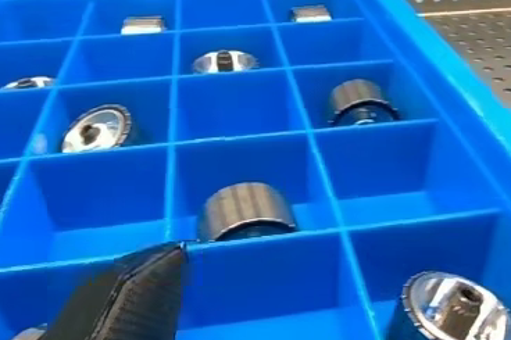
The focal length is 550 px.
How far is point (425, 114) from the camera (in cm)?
22.5
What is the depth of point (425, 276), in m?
0.164
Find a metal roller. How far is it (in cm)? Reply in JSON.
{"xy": [245, 210], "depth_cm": 17.5}
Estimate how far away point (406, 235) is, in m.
0.170
